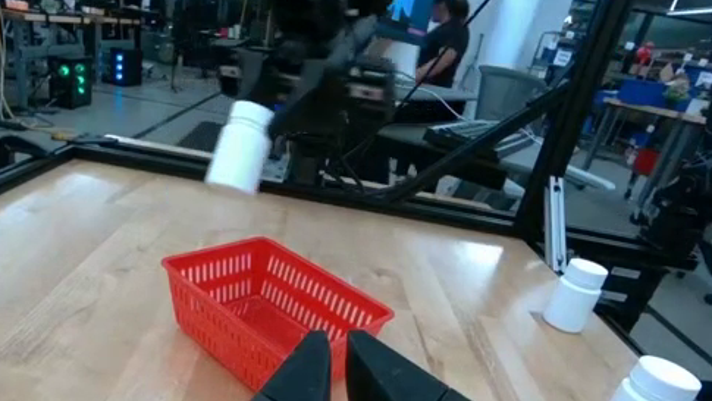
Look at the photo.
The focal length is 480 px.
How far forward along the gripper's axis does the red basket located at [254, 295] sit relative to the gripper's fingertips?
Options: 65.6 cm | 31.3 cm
31.3 cm
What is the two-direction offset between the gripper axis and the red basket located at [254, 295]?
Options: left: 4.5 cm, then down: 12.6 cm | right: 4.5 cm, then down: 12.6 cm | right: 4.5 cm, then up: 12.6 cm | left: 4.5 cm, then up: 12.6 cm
left: 4.5 cm, then down: 12.6 cm
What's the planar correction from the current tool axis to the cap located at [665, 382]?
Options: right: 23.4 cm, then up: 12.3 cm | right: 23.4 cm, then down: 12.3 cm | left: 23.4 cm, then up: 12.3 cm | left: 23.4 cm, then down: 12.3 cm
right: 23.4 cm, then down: 12.3 cm
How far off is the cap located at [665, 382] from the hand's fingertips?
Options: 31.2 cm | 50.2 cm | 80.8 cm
31.2 cm
